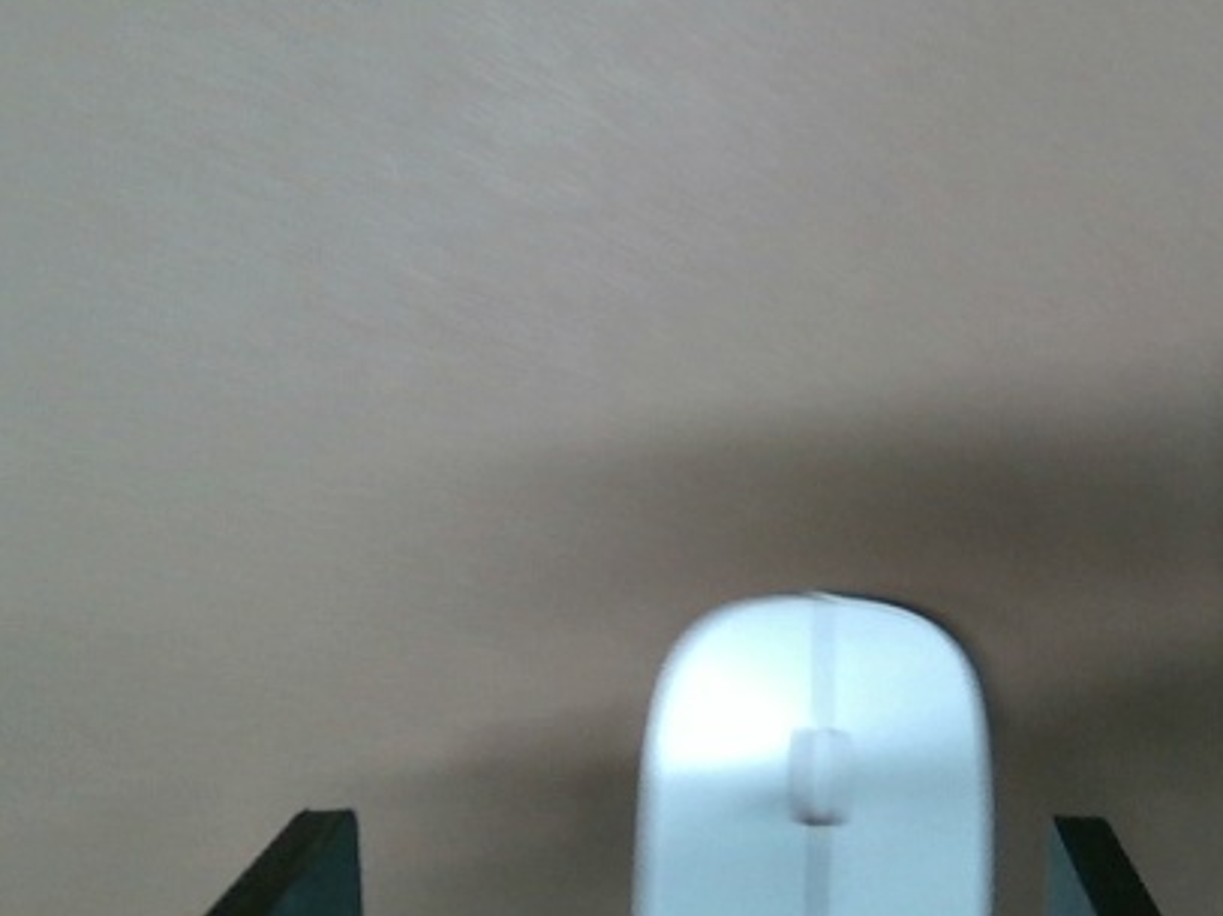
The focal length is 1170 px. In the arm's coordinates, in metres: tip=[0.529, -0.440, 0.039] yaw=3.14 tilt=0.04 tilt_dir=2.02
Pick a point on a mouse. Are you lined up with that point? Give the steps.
Mouse: at (812, 797)
Going straight down, the gripper lands at: (714, 743)
Offset right in the image ≈ 0.017 m
Offset up in the image ≈ -0.009 m
Image right, in the arm's axes = (cos(yaw), sin(yaw)) = (cos(3.14), sin(3.14)) = (-1.000, 0.002)
Image up, in the arm's axes = (-sin(yaw), cos(yaw)) = (-0.002, -1.000)
Move = offset right * image right + offset up * image up = 0.017 * (-1.000, 0.002) + (-0.009) * (-0.002, -1.000) = (-0.017, 0.009) m
New position = tip + move = (0.529, -0.440) + (-0.017, 0.009) = (0.512, -0.431) m
Length of the move = sqrt((-0.017)^2 + 0.009^2) = 0.019 m
Lined up (within 0.02 m)? 0.019 < 0.02, so yes
